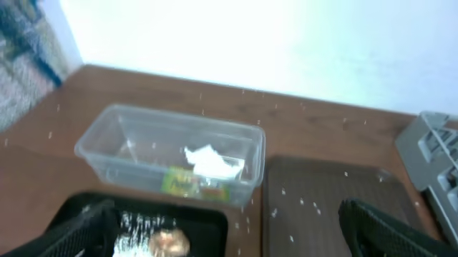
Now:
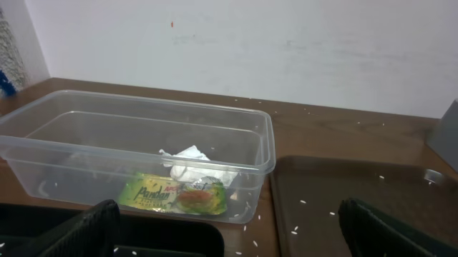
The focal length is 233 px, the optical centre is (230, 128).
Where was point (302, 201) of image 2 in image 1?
[283, 191]
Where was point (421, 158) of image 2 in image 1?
[384, 157]
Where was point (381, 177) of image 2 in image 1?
[346, 173]
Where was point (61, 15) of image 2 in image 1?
[91, 14]
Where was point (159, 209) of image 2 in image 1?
[187, 195]
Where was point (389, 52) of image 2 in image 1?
[380, 60]
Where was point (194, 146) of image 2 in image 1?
[209, 144]
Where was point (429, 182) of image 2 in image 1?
[380, 179]
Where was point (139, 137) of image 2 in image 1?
[168, 137]
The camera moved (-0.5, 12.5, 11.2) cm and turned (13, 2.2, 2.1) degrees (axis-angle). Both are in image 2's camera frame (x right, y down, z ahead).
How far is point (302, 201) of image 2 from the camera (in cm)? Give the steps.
Same point in image 1: (283, 191)
Lens distortion: small
Without the rotation = (283, 191) rotated by (-13, -2.2, -2.1) degrees = (282, 250)
Disparity in y = 250 − 201 = 49 px
Pixels from centre = 250 − 128 = 122 px
Depth = (focal length × move down − pixels from centre × move ahead) ÷ disparity = (233 × 12.5 − 122 × 11.2) ÷ 49 = (2912.5 − 1366.4) ÷ 49 = 1546.1 ÷ 49 = 31.6 cm
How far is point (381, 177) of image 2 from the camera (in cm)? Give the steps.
Same point in image 1: (346, 173)
Lens distortion: small
Without the rotation = (346, 173) rotated by (-13, -2.2, -2.1) degrees = (345, 225)
Disparity in y = 225 − 177 = 48 px
Pixels from centre = 225 − 128 = 97 px
Depth = (focal length × move down − pixels from centre × move ahead) ÷ disparity = (233 × 12.5 − 97 × 11.2) ÷ 48 = (2912.5 − 1086.4) ÷ 48 = 1826.1 ÷ 48 = 38.0 cm
